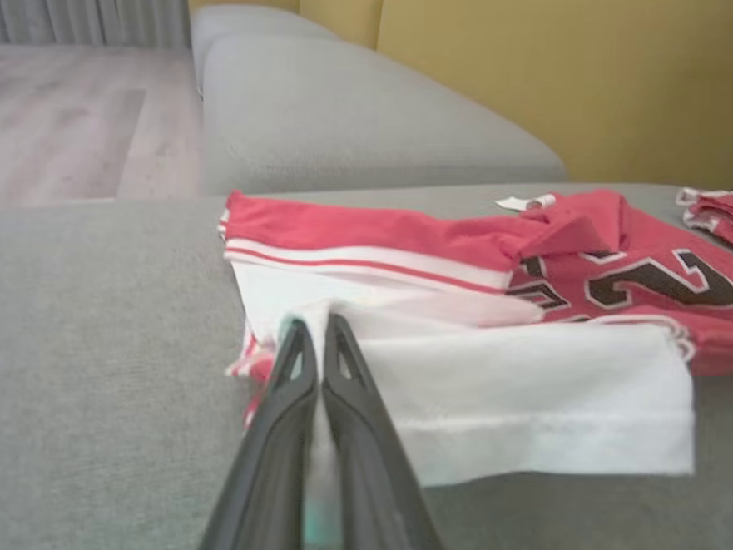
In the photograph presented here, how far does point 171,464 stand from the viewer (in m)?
0.143

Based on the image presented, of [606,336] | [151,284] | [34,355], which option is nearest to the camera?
[606,336]

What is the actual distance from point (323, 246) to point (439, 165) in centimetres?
40.5

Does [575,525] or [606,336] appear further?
[575,525]

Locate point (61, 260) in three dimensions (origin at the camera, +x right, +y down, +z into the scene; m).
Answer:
(-0.194, -0.010, 0.238)

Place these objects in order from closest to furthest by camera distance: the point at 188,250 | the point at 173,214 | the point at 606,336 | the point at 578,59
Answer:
1. the point at 606,336
2. the point at 188,250
3. the point at 173,214
4. the point at 578,59

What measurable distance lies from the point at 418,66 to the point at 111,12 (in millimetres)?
2733

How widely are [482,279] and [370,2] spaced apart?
5.242 feet

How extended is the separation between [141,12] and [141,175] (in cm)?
244.3

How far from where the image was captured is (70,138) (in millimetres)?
1329

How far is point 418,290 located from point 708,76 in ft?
2.228

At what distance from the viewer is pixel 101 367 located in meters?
0.173

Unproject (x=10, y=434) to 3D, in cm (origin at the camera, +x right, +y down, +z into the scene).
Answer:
(-14.1, 6.3, 14.1)

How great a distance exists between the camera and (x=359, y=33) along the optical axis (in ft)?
5.140

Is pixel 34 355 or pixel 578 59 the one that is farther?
pixel 578 59

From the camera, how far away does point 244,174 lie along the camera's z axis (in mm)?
530

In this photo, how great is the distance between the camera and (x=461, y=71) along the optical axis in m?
1.048

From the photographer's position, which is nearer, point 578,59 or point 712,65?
point 712,65

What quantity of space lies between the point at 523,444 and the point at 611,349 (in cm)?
3.7

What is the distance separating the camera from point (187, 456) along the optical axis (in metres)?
0.147

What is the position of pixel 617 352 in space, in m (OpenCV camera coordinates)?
(0.071, 0.022, 0.121)

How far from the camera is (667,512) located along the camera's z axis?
6.64 inches

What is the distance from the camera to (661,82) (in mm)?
643
